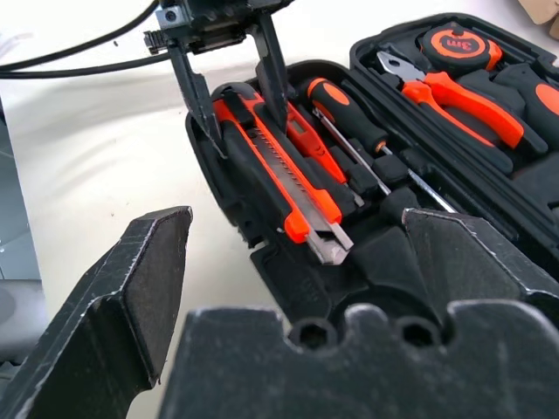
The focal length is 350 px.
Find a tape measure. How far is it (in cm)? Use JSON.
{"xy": [454, 39], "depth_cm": 29.9}
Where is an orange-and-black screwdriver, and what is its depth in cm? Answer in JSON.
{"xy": [349, 108], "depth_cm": 25.7}
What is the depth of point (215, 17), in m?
0.199
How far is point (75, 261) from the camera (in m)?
0.225
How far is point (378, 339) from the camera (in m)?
0.049
